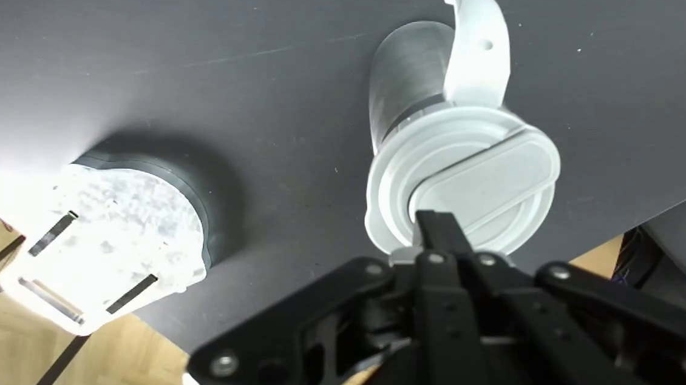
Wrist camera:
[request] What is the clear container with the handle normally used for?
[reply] It looks like a pitcher, which is normally used for holding and pouring drinks.
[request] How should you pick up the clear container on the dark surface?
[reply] Grip it firmly by its handle and keep it upright in case there is liquid inside.
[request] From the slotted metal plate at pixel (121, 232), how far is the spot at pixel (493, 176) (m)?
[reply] 0.441
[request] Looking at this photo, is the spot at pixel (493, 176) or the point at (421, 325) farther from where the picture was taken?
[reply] spot at pixel (493, 176)
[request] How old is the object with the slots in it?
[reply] I can't tell from the photo.
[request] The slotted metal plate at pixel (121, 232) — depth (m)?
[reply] 0.502
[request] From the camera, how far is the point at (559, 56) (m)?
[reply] 0.399
